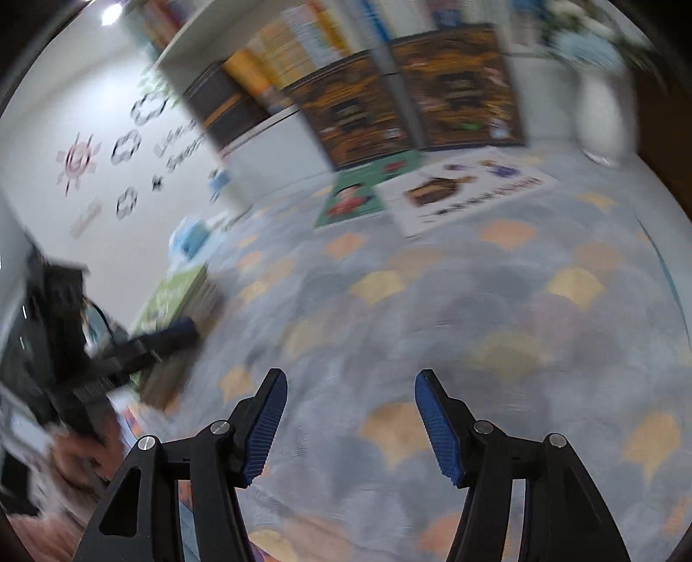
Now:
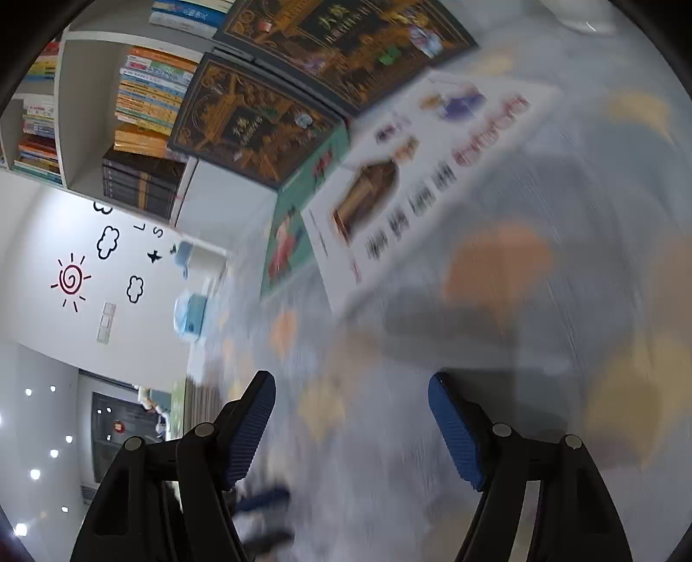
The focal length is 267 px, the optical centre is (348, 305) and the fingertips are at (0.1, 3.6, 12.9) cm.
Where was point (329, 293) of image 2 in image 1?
[402, 227]
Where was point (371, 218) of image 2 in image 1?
[437, 201]
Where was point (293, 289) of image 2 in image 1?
[361, 223]
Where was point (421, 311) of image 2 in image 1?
[466, 241]
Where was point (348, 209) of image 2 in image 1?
[423, 193]
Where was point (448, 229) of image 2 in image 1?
[485, 216]
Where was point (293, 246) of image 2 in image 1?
[359, 203]
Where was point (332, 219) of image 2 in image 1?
[407, 195]
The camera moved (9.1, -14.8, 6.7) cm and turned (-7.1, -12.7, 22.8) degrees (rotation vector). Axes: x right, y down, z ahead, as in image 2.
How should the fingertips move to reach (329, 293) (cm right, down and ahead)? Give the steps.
Match in image 1: (402, 227)
Lens distortion: small
Without the rotation = (402, 227) rotated by (7.1, 12.7, -22.8) degrees = (424, 155)
Disparity in y = 155 - 293 = -138 px
Pixels from centre = 155 - 305 = -150 px
Depth = (focal length * move down - pixels from centre * move ahead) / disparity = (267 * (-14.8) - (-150) * 6.7) / (-138) = (-3951.6 - (-1005)) / (-138) = -2946.6 / (-138) = 21.4 cm
Right of the camera = (x - centre x) * depth / focal length = (329 - 348) * 21.4 / 267 = -1.5 cm
Down from the camera = (y - centre y) * depth / focal length = (293 - 305) * 21.4 / 267 = -1.0 cm
From the fingertips = (right, down, depth) - fingertips = (-1.5, -1.0, 21.4) - (0.1, 3.6, 12.9) = (-1.6, -4.6, 8.5) cm
Would closing now pinch that exact spot? no
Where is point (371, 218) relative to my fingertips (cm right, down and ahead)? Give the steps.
Match in image 1: (437, 201)
Lens distortion: too large to triangulate
Estimated depth: about 19.8 cm
Right of the camera: about 1.8 cm
Down from the camera: about -6.7 cm
From the fingertips = (right, down, depth) - fingertips = (1.8, -6.7, 19.8) - (0.1, 3.6, 12.9) = (1.7, -10.3, 6.9) cm
Would closing now pinch that exact spot? no
